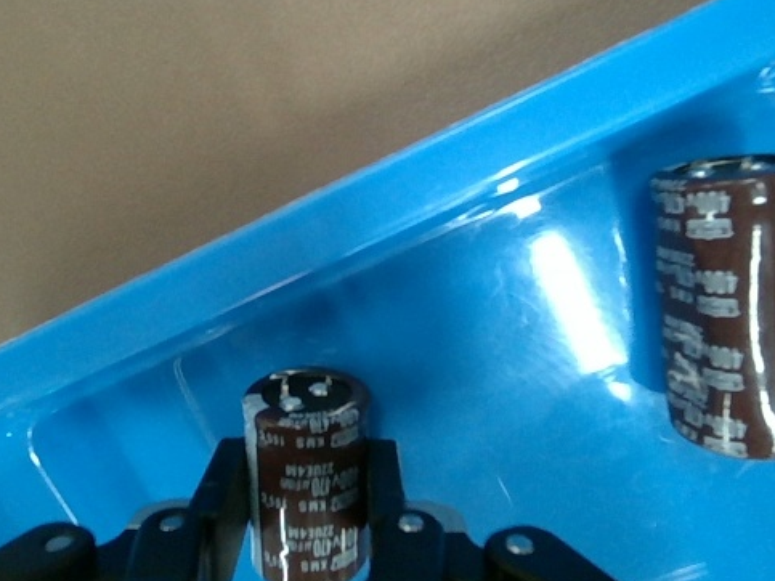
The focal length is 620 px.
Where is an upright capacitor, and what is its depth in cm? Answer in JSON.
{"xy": [305, 480], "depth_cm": 13.5}
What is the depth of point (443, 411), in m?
0.163
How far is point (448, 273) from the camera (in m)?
0.154
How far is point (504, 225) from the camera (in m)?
0.150
